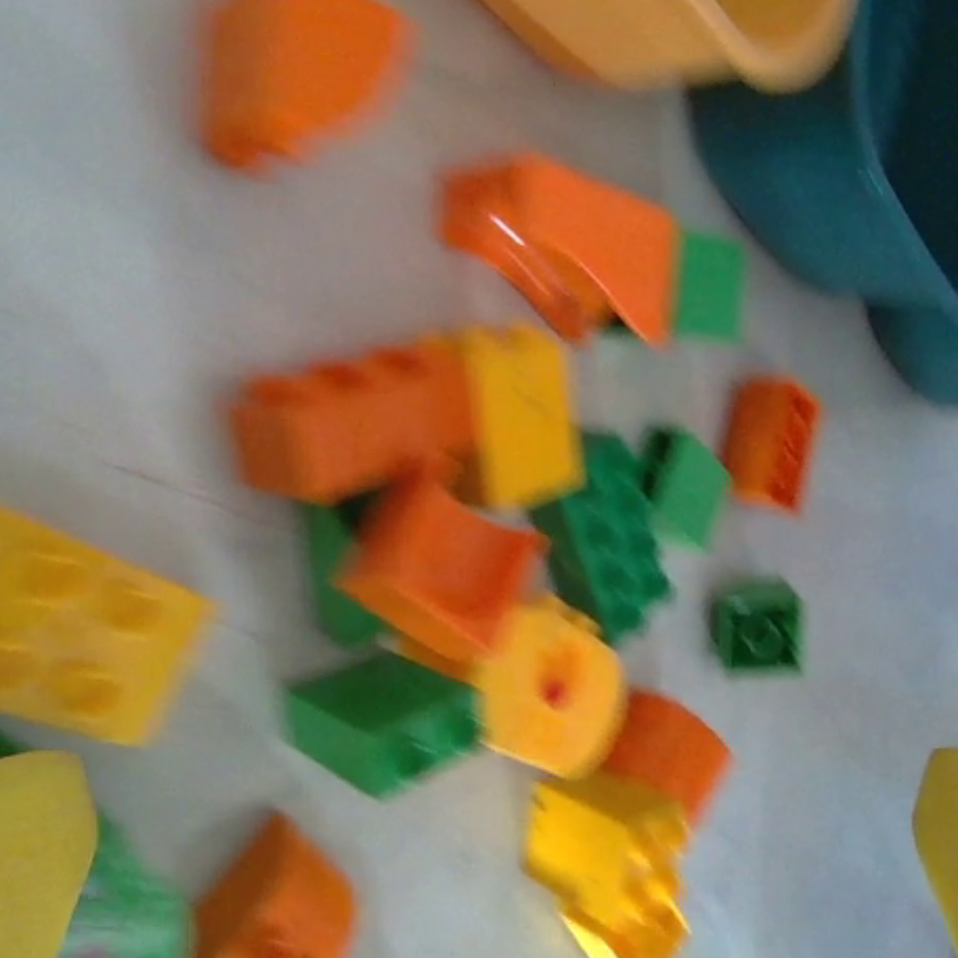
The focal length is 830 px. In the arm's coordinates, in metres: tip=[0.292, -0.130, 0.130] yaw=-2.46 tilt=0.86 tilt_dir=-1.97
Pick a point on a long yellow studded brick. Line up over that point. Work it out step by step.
Long yellow studded brick: pixel (13, 606)
Spot straight below the gripper: (159, 640)
Gap right in the picture: about -0.024 m
Gap up in the picture: about 0.010 m
Picture right, in the arm's axes = (cos(yaw), sin(yaw)) = (cos(-2.46), sin(-2.46)) = (-0.777, -0.630)
Picture up, in the arm's axes = (-sin(yaw), cos(yaw)) = (0.630, -0.777)
Move = gap right * picture right + gap up * picture up = -0.024 * (-0.777, -0.630) + 0.010 * (0.630, -0.777) = (0.025, 0.007) m
Target = tip + move = (0.292, -0.130) + (0.025, 0.007) = (0.317, -0.123) m
Distance to move = sqrt(0.025^2 + 0.007^2) = 0.026 m
Already lined up (within 0.02 m)? 0.026 >= 0.02, so no
